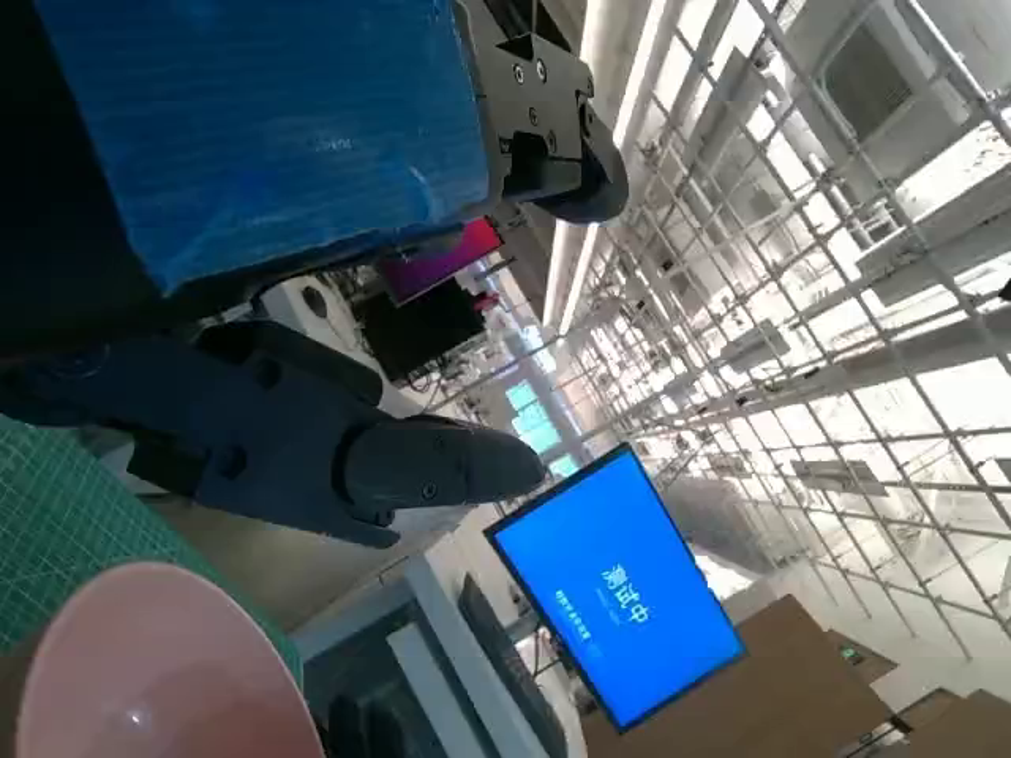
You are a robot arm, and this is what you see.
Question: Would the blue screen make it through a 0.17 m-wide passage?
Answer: no

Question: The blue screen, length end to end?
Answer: 0.49 m

